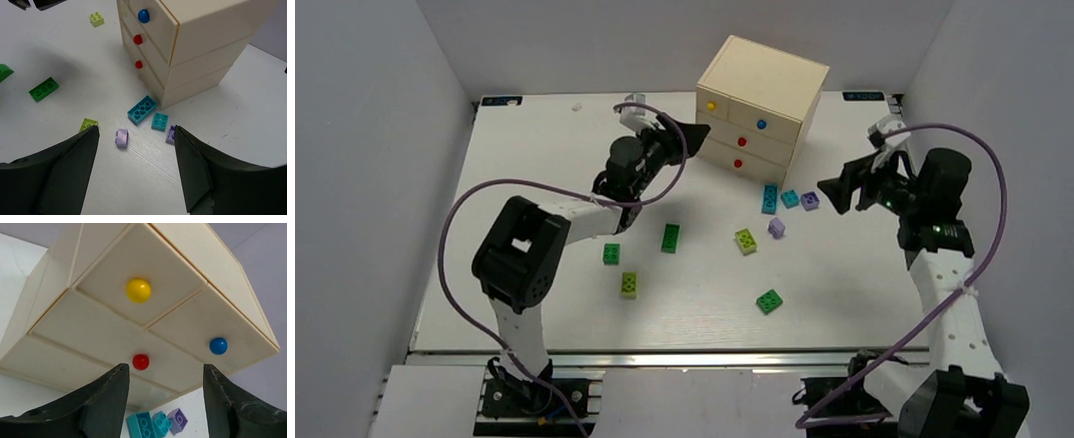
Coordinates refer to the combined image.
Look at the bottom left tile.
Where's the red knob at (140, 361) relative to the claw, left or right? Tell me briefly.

From what I can see, left.

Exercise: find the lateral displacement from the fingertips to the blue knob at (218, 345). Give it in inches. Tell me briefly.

It's 2.0 inches to the right.

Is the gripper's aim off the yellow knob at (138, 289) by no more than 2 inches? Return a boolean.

true

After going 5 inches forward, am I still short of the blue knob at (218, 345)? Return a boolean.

false

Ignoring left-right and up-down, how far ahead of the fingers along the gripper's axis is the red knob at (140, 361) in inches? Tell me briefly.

About 2.8 inches.

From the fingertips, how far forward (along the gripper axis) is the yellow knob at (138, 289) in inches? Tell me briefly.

That'd be 2.5 inches.

